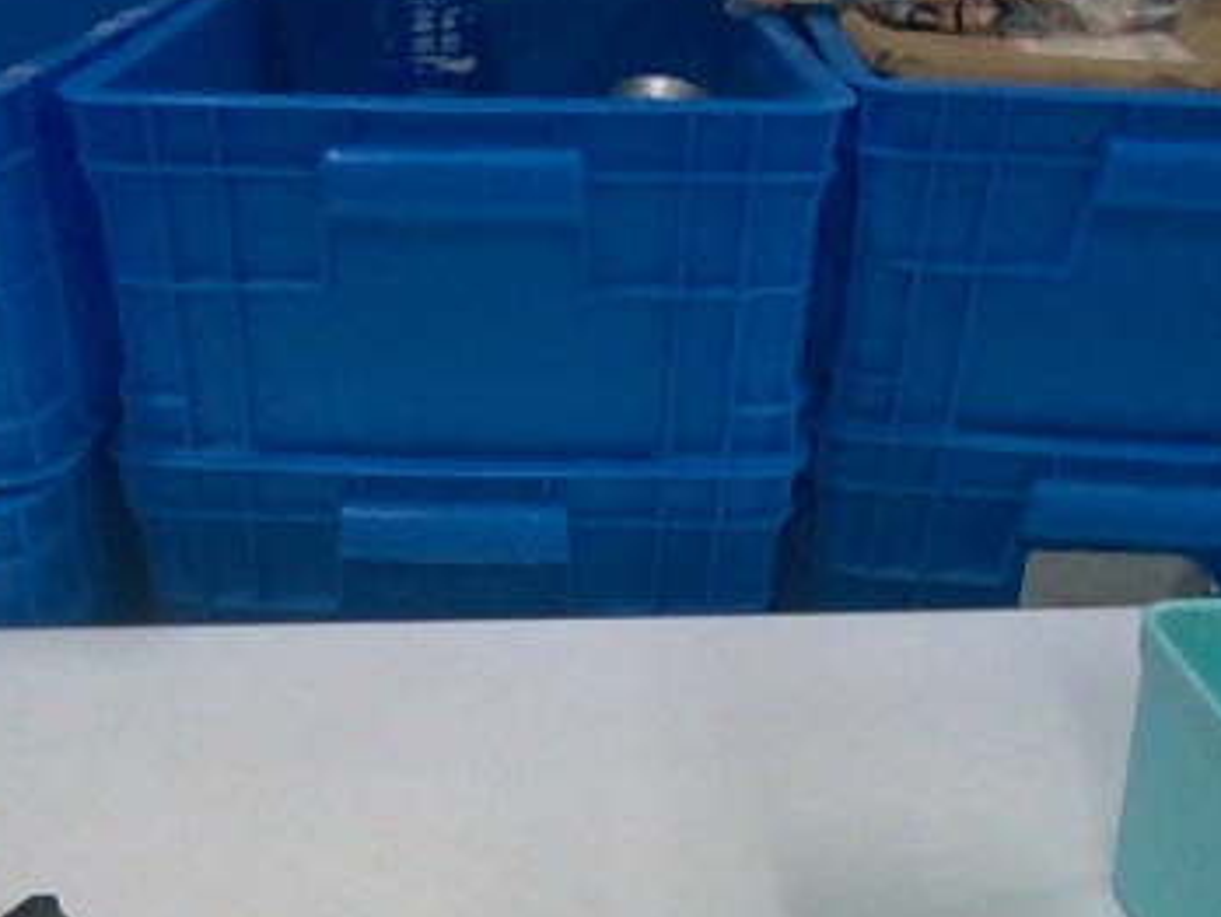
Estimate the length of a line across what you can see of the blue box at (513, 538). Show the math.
Actual size ≈ 29.0 cm
Endpoints: (143, 533), (773, 543)
Size in pixels = √((773 - 143)² + (543 - 533)²) = 630 px
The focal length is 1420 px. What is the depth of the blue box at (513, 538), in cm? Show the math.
Distance from the camera = focal length × actual size / size in pixels = 1420 × 29.0 / 630 = 65.4 cm
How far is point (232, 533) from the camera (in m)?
0.65
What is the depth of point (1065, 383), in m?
0.65
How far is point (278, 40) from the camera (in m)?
0.91
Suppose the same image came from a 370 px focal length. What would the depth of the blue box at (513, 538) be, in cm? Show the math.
Distance from the camera = focal length × actual size / size in pixels = 370 × 29.0 / 630 = 17.0 cm
